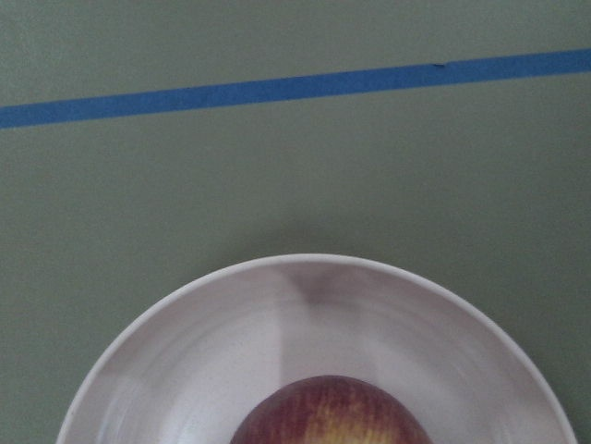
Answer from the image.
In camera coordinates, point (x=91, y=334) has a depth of 19.0 cm.
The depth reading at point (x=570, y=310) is 17.9 cm.
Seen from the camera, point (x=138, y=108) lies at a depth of 19.3 cm.
